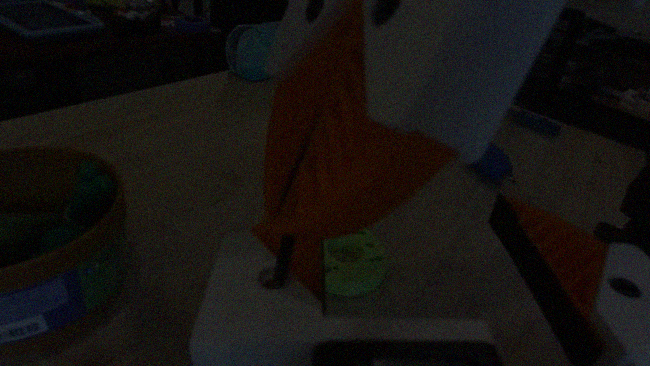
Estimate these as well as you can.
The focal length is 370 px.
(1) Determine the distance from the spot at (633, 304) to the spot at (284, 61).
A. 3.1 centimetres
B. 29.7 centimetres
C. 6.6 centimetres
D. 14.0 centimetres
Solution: D
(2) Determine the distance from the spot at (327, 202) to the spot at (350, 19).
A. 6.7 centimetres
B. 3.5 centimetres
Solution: A
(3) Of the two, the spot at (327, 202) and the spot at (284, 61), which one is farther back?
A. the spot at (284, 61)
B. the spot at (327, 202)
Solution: A
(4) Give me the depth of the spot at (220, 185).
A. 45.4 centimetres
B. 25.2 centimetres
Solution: A
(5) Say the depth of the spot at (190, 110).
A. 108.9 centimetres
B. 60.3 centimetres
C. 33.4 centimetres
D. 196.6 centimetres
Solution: B
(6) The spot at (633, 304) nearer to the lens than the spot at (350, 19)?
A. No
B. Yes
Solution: B
